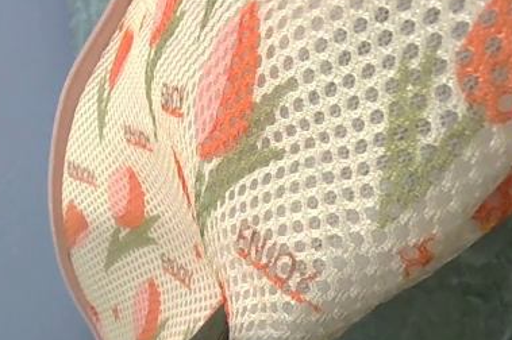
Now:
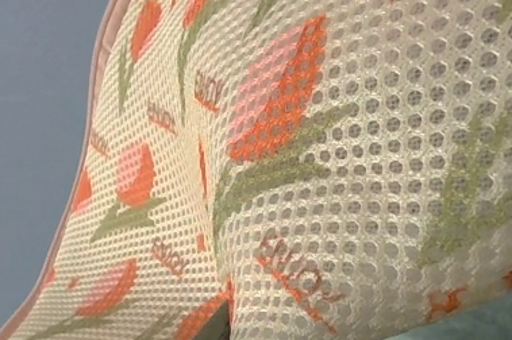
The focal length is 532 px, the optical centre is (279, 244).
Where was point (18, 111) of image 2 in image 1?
out of view
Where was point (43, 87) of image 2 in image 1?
out of view
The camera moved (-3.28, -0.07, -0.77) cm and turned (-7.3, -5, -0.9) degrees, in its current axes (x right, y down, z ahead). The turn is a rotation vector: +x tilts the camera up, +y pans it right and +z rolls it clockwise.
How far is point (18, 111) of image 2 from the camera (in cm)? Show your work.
Same point in image 1: out of view, so can't triangulate
Estimated depth: about 54.8 cm
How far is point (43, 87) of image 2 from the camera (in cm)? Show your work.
Same point in image 1: out of view, so can't triangulate
Estimated depth: about 55.2 cm
